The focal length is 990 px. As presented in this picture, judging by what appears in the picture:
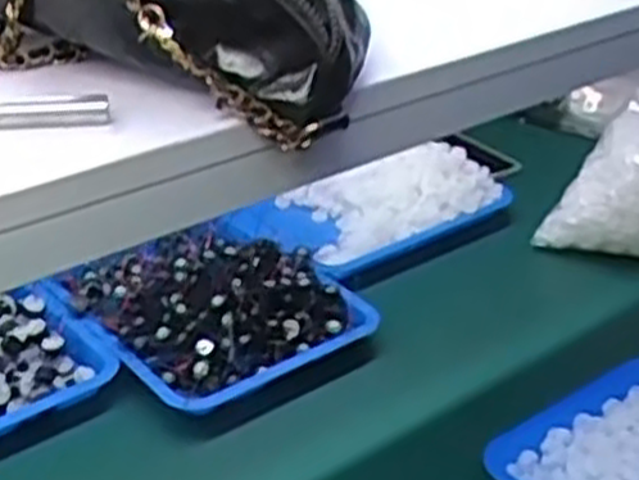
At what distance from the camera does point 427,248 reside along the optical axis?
1123 mm

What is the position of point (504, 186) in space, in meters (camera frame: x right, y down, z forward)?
(0.217, -0.062, 1.173)

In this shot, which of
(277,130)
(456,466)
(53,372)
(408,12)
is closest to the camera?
(277,130)

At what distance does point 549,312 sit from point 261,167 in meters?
0.631

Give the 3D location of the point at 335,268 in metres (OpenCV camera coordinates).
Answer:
(0.017, 0.031, 1.070)

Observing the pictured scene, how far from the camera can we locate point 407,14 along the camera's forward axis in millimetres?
1076

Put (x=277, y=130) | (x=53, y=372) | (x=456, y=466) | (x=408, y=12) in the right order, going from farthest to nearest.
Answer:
(x=408, y=12)
(x=53, y=372)
(x=456, y=466)
(x=277, y=130)

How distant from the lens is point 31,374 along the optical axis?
94.6 centimetres

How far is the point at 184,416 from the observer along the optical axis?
916 millimetres

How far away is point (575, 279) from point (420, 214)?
18.5cm

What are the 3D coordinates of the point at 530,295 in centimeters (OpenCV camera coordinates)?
(22.6, 6.0, 107.2)

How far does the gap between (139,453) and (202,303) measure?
0.163m

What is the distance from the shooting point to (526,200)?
3.983 ft

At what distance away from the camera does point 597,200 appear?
3.622 feet

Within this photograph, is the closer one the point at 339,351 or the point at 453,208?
the point at 339,351

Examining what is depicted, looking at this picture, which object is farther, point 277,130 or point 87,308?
point 87,308

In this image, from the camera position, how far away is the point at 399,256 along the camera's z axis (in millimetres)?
1094

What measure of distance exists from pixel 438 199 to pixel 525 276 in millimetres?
131

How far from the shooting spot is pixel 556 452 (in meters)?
0.878

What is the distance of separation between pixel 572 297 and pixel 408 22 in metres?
0.344

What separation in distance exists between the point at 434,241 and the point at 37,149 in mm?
691

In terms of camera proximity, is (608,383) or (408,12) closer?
(608,383)

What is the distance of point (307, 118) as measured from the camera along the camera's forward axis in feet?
1.628
